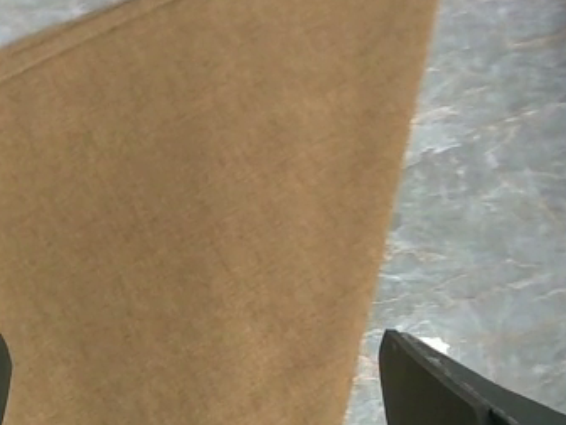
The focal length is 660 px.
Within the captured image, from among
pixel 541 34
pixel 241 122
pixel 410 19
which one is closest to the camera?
pixel 241 122

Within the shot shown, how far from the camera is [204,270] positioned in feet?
1.228

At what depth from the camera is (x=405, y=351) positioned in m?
0.134

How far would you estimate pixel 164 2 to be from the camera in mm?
390

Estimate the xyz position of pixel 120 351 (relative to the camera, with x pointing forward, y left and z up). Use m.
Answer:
(0.349, 0.089, -0.076)

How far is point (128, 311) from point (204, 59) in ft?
0.504

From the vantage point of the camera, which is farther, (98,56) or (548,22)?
(548,22)

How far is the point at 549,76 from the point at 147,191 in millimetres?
300

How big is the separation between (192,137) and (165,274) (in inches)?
3.18

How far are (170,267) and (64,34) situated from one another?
14.3cm

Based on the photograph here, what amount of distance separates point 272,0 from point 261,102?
65mm

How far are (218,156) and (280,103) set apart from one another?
0.171 feet

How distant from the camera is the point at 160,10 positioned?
38.9 cm

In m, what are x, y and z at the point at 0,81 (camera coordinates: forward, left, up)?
(0.348, 0.153, 0.071)

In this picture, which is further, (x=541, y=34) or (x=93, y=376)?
(x=541, y=34)

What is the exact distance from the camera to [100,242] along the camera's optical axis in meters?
0.354

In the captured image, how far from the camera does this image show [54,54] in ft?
1.185

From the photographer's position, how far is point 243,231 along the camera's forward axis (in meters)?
0.386

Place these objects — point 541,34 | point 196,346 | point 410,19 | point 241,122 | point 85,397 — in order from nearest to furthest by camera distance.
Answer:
point 85,397
point 196,346
point 241,122
point 410,19
point 541,34

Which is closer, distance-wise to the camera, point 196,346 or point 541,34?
point 196,346

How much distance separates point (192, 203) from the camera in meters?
0.378

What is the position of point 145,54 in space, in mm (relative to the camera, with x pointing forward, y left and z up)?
(381, 80, 90)

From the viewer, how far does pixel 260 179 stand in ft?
1.298
